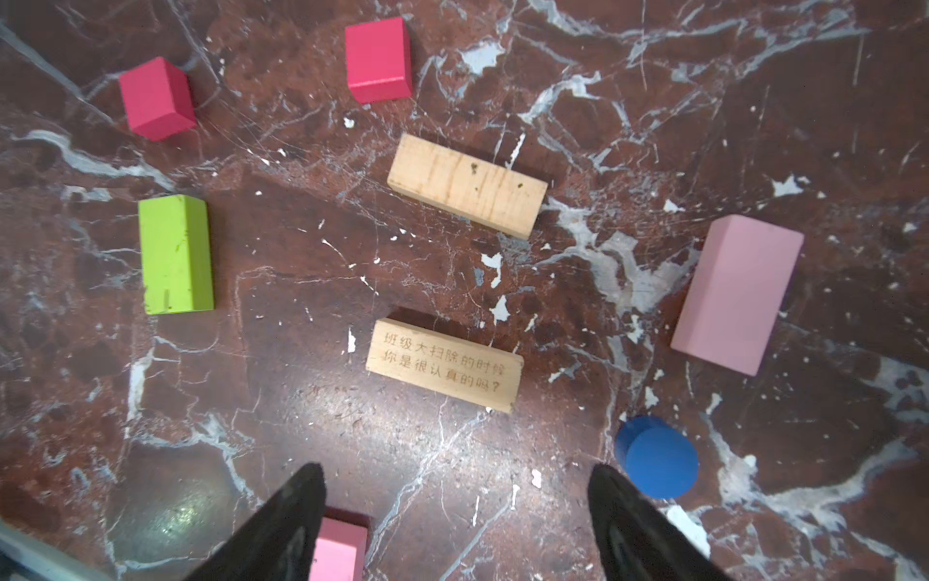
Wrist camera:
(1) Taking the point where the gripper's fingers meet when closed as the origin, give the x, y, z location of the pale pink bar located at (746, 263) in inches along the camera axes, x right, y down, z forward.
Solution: 5.0, -2.5, 1.8
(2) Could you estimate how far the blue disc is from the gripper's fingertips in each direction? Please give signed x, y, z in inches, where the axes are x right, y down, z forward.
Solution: 3.7, 0.8, 2.0
